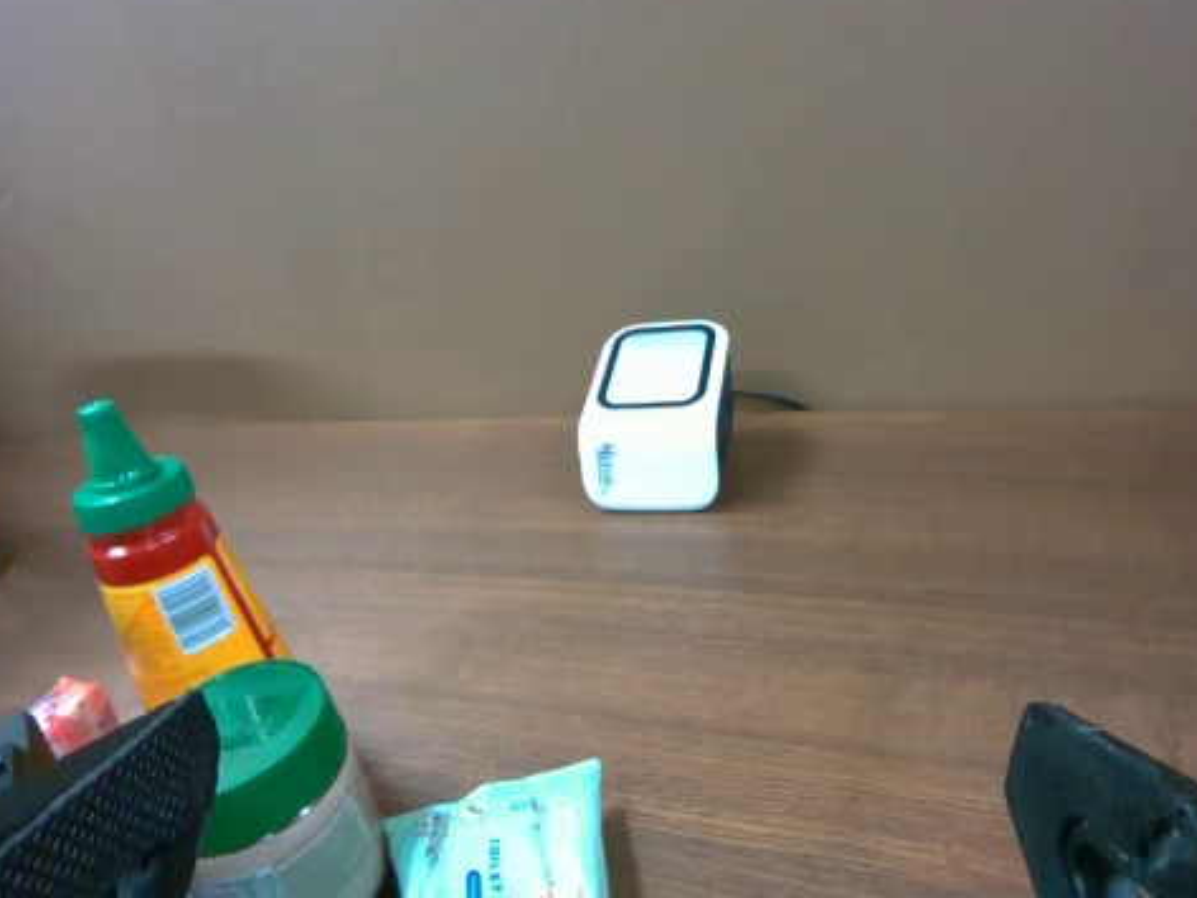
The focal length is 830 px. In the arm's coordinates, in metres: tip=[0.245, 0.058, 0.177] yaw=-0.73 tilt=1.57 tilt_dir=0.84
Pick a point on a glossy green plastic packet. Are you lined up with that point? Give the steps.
Glossy green plastic packet: pixel (511, 843)
Where the gripper would land, going straight down: below the picture
Error right in the picture ≈ -0.059 m
Error up in the picture ≈ 0.118 m
Picture right, in the arm's axes = (cos(yaw), sin(yaw)) = (cos(-0.73), sin(-0.73)) = (0.745, -0.667)
Picture up, in the arm's axes = (-sin(yaw), cos(yaw)) = (0.667, 0.745)
Move = error right · picture right + error up · picture up = -0.059 · (0.745, -0.667) + 0.118 · (0.667, 0.745) = (0.035, 0.127) m
New position = tip + move = (0.245, 0.058) + (0.035, 0.127) = (0.280, 0.185) m
Length of the move = √(0.035² + 0.127²) = 0.132 m
Lined up (within 0.02 m)? 0.132 ≥ 0.02, so no
